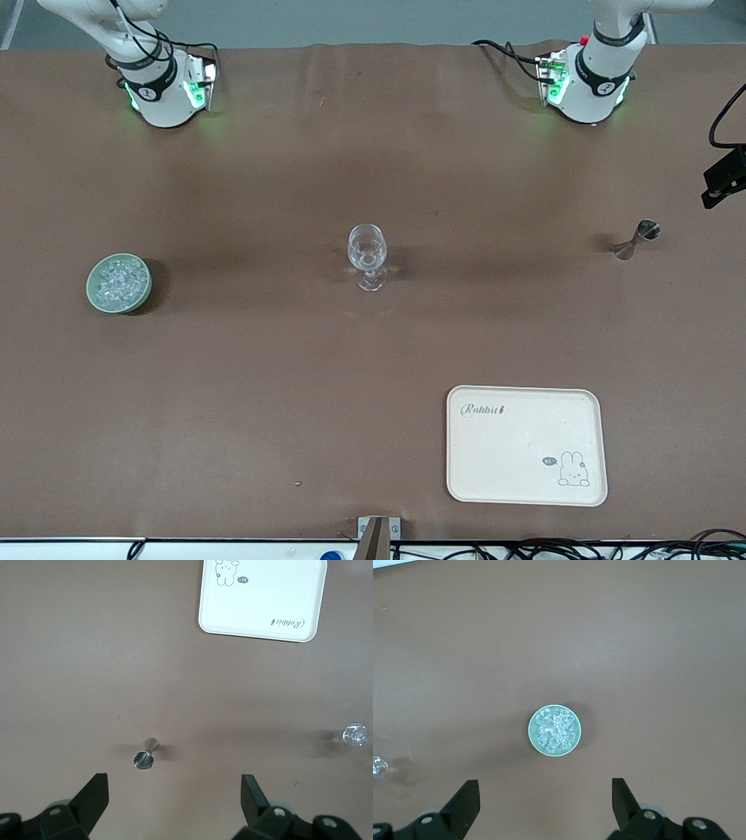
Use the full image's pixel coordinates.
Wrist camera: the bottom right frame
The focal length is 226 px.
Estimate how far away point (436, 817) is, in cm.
10.7
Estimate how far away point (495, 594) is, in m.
0.589
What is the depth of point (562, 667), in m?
0.605
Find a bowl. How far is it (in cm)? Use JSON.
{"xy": [533, 720], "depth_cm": 57.9}
